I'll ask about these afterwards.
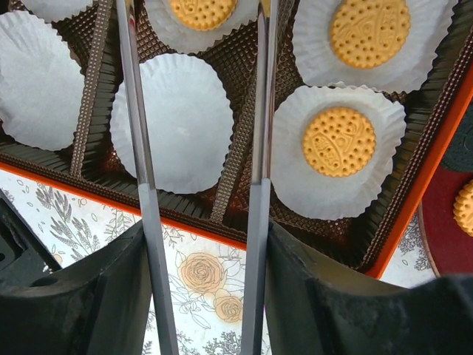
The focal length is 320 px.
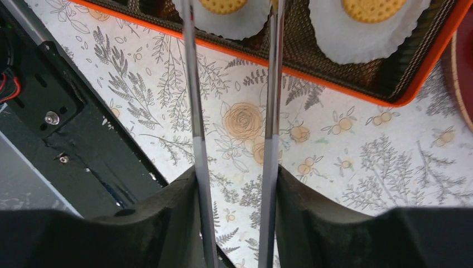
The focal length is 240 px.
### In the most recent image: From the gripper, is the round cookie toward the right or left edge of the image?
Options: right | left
right

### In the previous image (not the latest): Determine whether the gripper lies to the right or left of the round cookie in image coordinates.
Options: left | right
left

